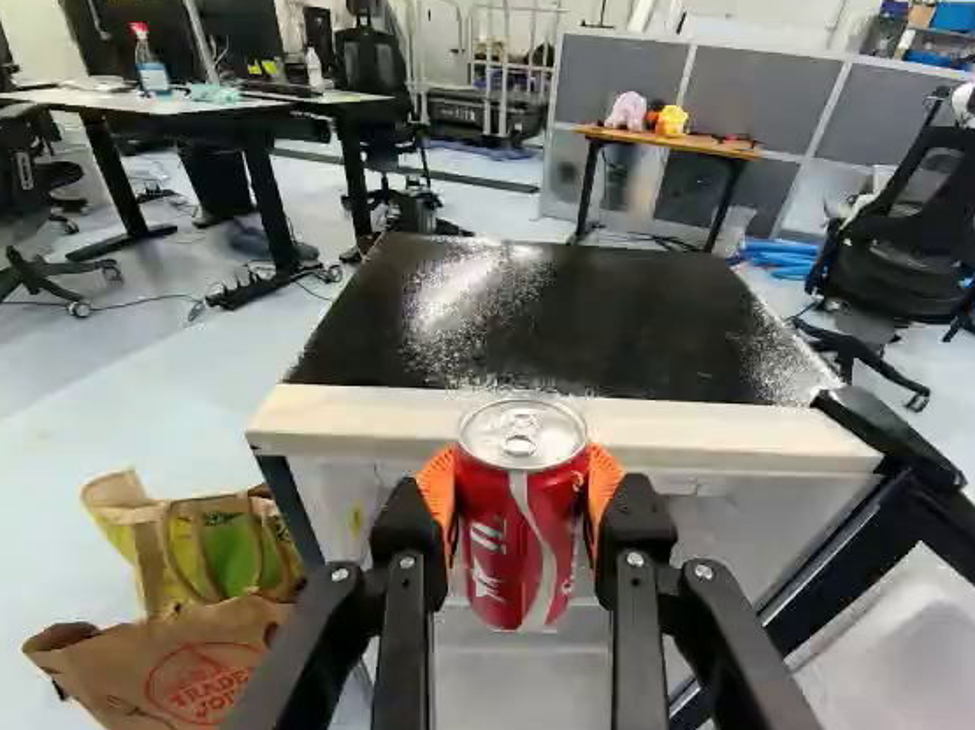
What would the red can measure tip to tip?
100 mm

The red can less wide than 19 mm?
No

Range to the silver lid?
161 mm

